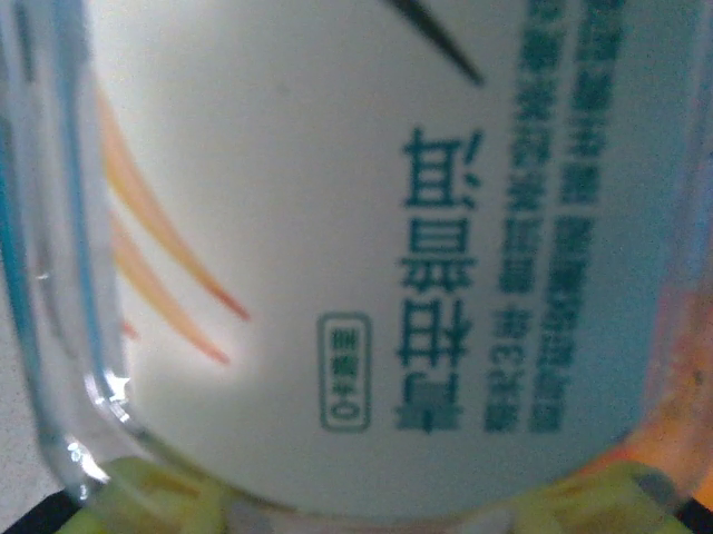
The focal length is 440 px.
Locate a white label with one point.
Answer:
[334,223]

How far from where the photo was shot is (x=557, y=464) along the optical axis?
0.06m

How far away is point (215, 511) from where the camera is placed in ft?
0.19

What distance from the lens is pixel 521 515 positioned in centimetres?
5.7

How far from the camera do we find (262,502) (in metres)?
0.06

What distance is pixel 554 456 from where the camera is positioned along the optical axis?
0.06 metres
